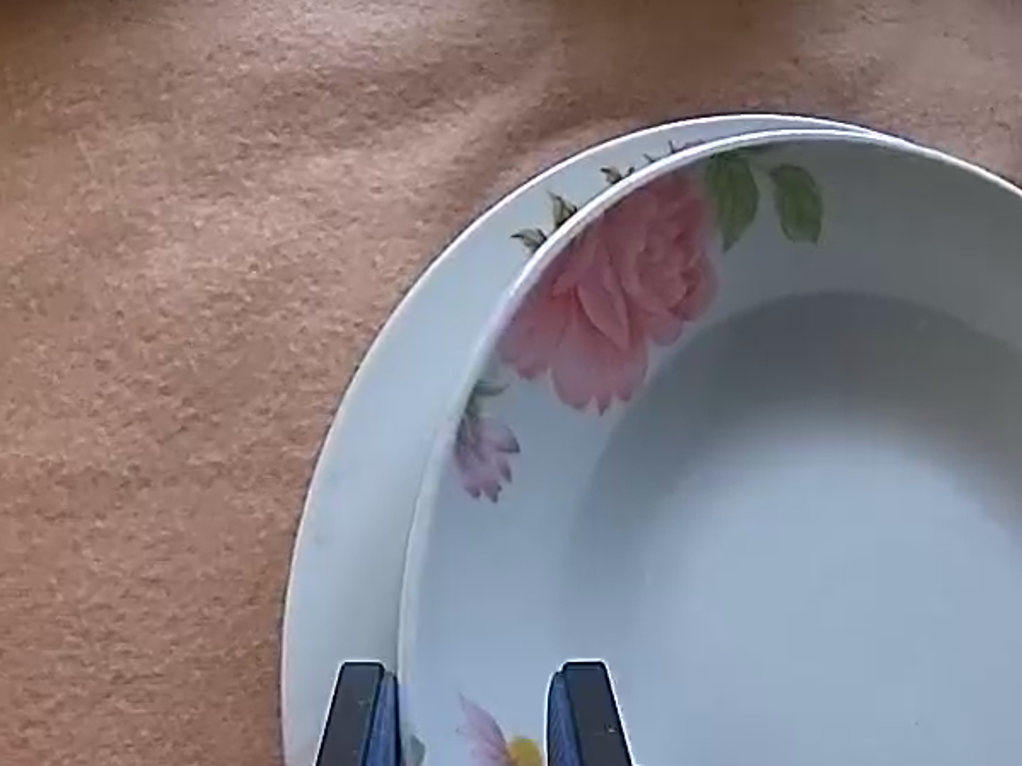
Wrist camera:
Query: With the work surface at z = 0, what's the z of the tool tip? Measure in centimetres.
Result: 3 centimetres.
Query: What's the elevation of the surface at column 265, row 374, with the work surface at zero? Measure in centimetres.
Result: 0 centimetres.
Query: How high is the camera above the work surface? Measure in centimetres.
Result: 16 centimetres.
